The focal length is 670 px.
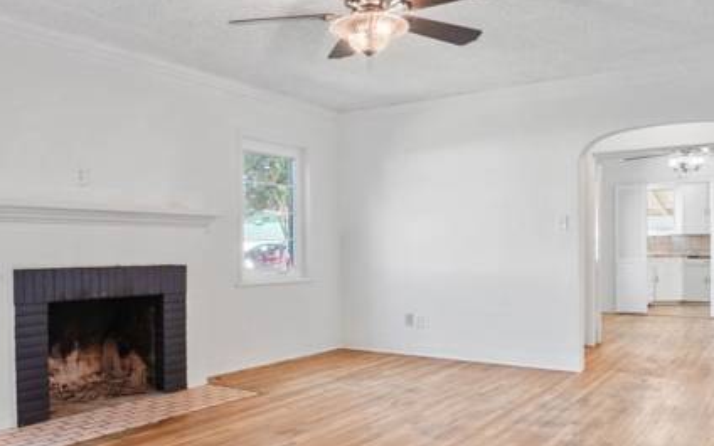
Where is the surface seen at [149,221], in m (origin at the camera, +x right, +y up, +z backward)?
(-1.55, 0.01, -4.78)

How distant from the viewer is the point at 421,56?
5.33 m

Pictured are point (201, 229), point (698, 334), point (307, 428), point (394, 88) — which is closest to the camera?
point (307, 428)

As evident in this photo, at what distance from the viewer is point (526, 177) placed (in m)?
6.37

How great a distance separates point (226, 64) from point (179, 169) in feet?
3.05

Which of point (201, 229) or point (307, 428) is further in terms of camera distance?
point (201, 229)

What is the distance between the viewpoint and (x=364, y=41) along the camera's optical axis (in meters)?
3.44

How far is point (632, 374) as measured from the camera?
19.9 ft

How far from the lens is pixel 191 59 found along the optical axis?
5152mm

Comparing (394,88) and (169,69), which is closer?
(169,69)

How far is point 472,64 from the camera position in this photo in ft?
18.4

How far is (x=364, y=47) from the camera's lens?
11.4ft

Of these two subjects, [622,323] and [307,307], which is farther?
[622,323]

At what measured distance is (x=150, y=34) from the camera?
178 inches

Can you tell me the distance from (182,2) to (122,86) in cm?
126

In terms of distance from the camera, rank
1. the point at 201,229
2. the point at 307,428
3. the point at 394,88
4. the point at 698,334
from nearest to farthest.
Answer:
the point at 307,428 → the point at 201,229 → the point at 394,88 → the point at 698,334

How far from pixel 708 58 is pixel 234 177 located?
3.88 metres

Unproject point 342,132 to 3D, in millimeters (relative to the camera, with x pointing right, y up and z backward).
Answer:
(-185, 990, -7378)

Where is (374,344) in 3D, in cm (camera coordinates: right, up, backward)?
(16, -129, -709)

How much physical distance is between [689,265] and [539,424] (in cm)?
964

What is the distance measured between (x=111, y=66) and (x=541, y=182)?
3.84 meters

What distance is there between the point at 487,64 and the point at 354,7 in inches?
91.5

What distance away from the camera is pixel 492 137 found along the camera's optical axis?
654 cm
